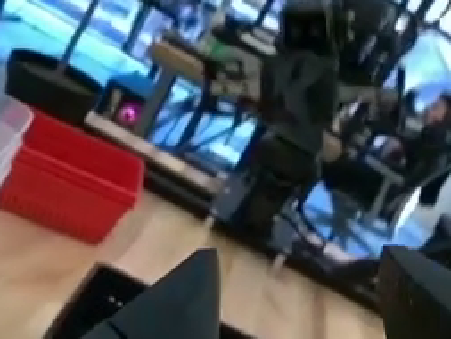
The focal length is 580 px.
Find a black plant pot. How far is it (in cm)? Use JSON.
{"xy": [59, 90], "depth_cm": 67.6}
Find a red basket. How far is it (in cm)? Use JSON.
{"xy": [72, 186], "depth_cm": 56.1}
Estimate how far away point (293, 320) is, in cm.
66.0
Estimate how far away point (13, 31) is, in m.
4.408
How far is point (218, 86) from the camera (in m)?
0.546
